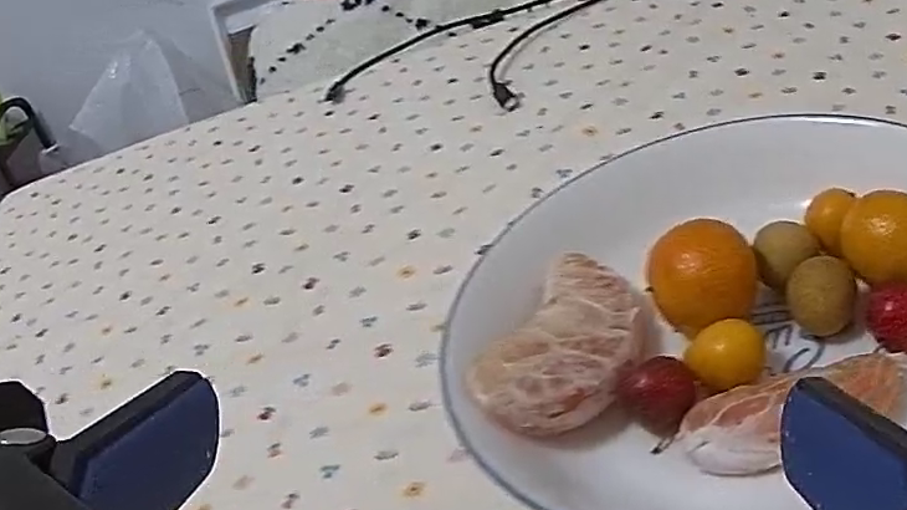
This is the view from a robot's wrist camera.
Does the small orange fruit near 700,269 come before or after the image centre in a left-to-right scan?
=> After
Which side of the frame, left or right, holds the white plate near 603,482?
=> Right
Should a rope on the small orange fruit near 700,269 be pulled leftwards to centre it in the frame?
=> Yes
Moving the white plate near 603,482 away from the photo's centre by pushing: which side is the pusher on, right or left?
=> Left
